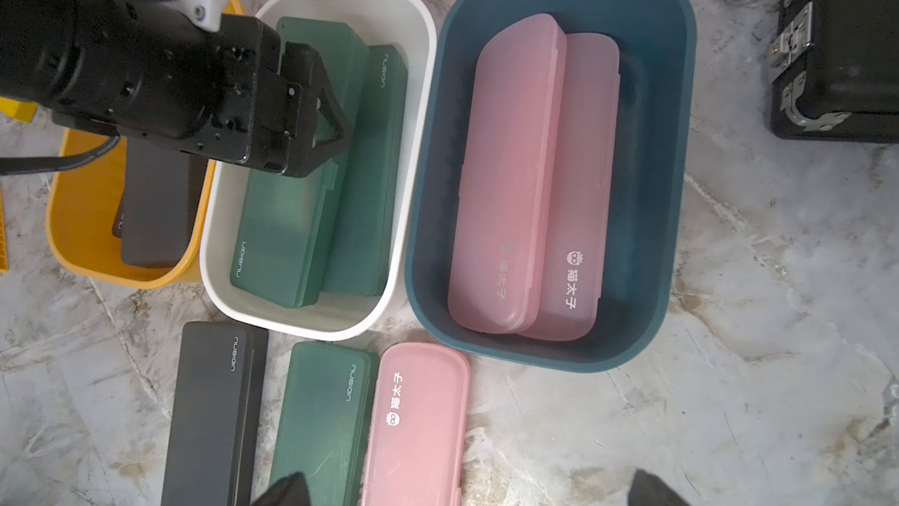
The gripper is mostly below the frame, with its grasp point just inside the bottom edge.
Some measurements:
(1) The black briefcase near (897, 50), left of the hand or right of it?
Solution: right
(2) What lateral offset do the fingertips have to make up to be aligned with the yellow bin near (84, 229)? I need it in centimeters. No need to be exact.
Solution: left: 35 cm
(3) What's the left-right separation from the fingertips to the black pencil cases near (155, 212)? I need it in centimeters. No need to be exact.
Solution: left: 27 cm
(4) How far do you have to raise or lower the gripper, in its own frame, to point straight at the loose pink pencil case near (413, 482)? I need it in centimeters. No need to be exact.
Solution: down: 17 cm
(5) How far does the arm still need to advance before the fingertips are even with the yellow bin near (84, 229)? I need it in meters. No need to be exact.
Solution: 0.26 m
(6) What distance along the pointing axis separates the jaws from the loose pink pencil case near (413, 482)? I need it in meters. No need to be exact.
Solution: 0.13 m
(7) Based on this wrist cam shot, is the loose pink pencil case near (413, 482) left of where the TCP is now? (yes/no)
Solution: yes
